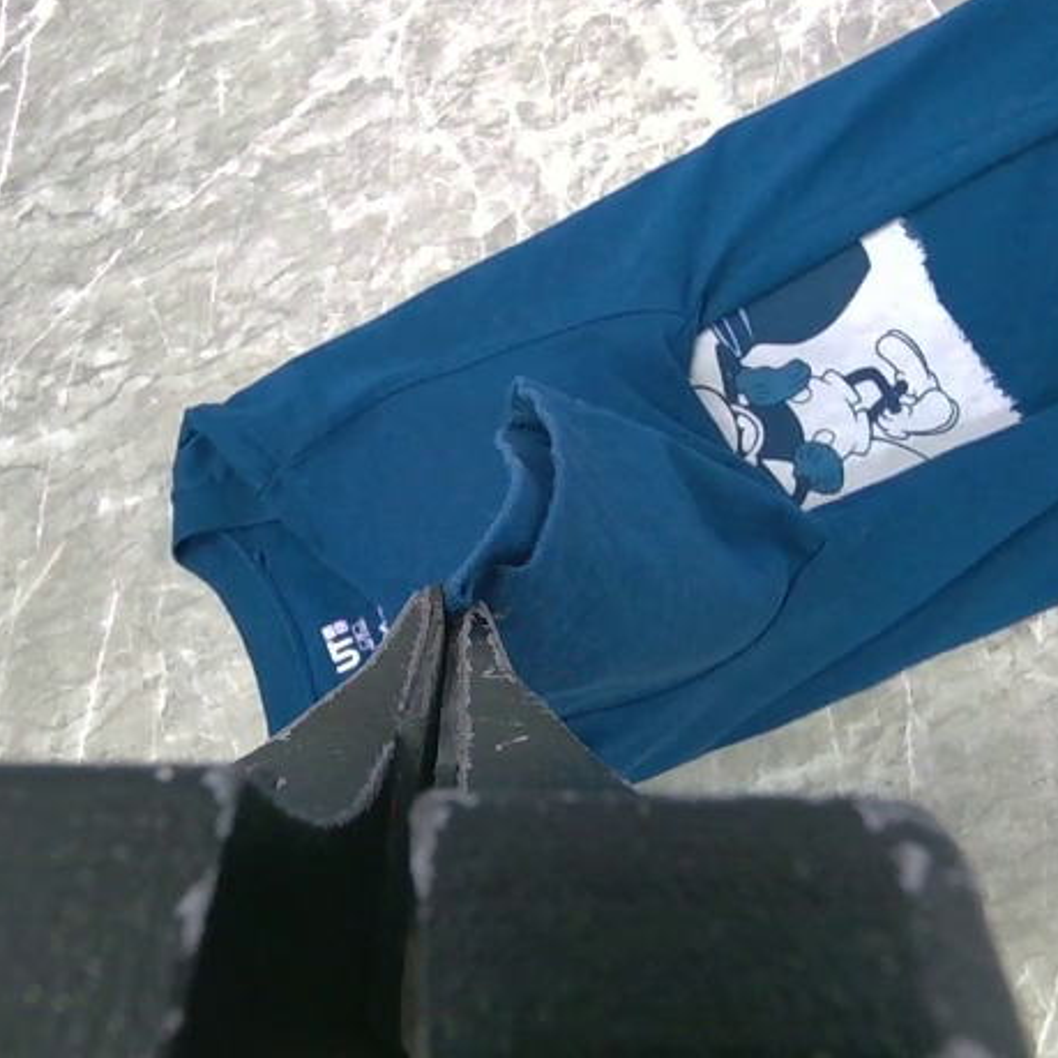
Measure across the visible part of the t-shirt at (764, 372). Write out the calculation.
True size ~ 24.4 cm
Edge pixels: (658, 170), (916, 660)
Size in pixels = sqrt((916 - 658)**2 + (660 - 170)**2) = 554 px
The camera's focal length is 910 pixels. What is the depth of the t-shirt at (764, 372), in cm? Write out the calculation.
Distance from the camera = focal length * true size / size in pixels = 910 * 24.4 / 554 = 40.1 cm
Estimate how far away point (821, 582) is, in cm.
35.4
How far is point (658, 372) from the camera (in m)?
0.39
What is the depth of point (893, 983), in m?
0.03
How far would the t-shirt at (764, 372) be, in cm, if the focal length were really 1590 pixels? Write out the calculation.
Distance from the camera = focal length * true size / size in pixels = 1590 * 24.4 / 554 = 70.0 cm
